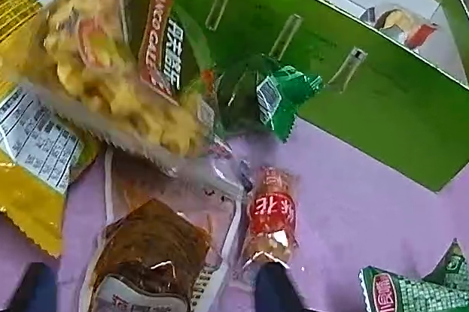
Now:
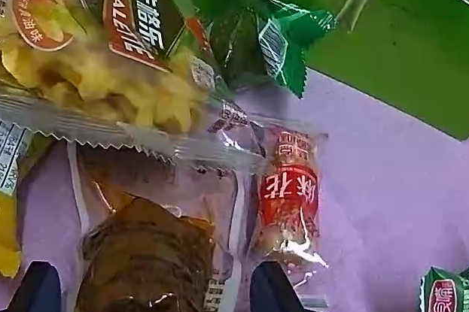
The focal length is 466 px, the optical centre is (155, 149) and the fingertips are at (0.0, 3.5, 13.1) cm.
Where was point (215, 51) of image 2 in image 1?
[220, 98]
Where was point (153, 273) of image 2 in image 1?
[158, 249]
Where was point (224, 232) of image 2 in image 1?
[220, 240]
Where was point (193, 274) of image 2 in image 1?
[188, 259]
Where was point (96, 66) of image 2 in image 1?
[127, 90]
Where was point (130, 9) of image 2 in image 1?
[160, 53]
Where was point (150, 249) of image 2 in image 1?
[159, 231]
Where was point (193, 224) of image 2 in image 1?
[195, 229]
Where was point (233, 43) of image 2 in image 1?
[236, 93]
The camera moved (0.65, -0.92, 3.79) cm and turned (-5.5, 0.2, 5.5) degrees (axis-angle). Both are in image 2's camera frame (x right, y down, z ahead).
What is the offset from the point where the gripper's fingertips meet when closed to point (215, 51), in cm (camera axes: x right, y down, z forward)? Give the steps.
Same point in image 1: (220, 98)
Lens distortion: small
With the camera's turn undone = (220, 98) rotated by (5.5, -0.2, -5.5) degrees = (212, 46)
Shift in y = 46 - 51 = -5 px, too small to triangulate
Depth by eye ≈ 17.4 cm
Right of the camera = (x - centre x) * depth / focal length = (215 - 155) * 17.4 / 466 = 2.2 cm
Down from the camera = (y - centre y) * depth / focal length = (51 - 149) * 17.4 / 466 = -3.7 cm
Offset = (right, down, depth) - fingertips = (2.2, -3.7, 17.4) - (0.0, 3.5, 13.1) = (2.2, -7.2, 4.3) cm
Would closing now pinch that exact spot? no
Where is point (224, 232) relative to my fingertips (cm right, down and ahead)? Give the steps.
Same point in image 1: (220, 240)
Lens distortion: small
With the camera's turn undone = (220, 240) rotated by (5.5, -0.2, -5.5) degrees = (224, 188)
Shift in y = 188 - 232 = -44 px
Pixels from centre = 188 - 149 = 39 px
Depth = (focal length * move down - pixels from centre * move ahead) / shift = (466 * (-0.92) - 39 * 3.79) / (-44) = (-428.72 - 147.81) / (-44) = -576.53 / (-44) = 13.1 cm
Right of the camera = (x - centre x) * depth / focal length = (224 - 155) * 13.1 / 466 = 1.9 cm
Down from the camera = (y - centre y) * depth / focal length = (232 - 149) * 13.1 / 466 = 2.3 cm
Offset = (right, down, depth) - fingertips = (1.9, 2.3, 13.1) - (0.0, 3.5, 13.1) = (1.9, -1.2, 0.0) cm
Would closing now pinch that exact spot? maybe
